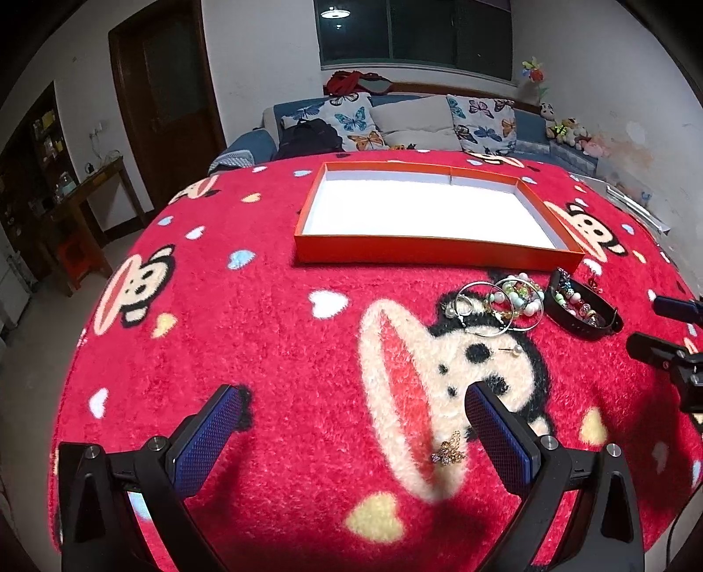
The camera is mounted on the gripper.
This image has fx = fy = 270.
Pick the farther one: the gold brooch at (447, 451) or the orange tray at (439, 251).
That's the orange tray.
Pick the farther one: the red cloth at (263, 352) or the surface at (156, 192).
That's the surface at (156, 192).
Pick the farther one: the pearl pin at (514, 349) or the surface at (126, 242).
That's the surface at (126, 242).
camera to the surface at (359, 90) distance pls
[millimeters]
Approximately 1448 millimeters.
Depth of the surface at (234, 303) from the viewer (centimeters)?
I'd say 22.2 centimeters.
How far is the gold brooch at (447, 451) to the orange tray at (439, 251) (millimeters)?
Roughly 162 millimeters in a straight line.
